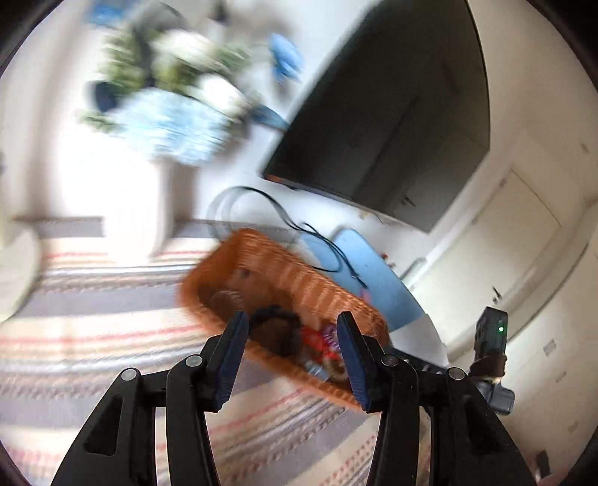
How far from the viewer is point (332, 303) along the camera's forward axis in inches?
14.78

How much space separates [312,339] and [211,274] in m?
0.163

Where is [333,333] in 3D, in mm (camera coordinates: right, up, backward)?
(59, -116, -326)

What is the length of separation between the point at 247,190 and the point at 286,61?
0.261 m

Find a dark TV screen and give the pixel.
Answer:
[392,112]

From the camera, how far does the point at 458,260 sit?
1.931 m

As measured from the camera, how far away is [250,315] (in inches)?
11.93

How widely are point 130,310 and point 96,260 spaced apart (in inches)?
3.62

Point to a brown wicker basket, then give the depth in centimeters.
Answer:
(299, 277), 37.1 centimeters

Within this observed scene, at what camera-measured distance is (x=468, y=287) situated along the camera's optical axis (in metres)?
1.862

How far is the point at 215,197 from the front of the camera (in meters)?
0.387

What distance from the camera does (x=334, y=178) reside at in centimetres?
35.2

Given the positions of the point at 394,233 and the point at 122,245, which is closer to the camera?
the point at 122,245

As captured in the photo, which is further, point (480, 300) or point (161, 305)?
point (480, 300)

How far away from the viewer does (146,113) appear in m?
0.134

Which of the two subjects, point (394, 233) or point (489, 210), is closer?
point (394, 233)

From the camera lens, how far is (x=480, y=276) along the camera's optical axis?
1.765 m

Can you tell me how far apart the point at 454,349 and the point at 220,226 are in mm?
2686

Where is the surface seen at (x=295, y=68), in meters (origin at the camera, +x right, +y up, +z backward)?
(0.001, 0.206, -0.193)
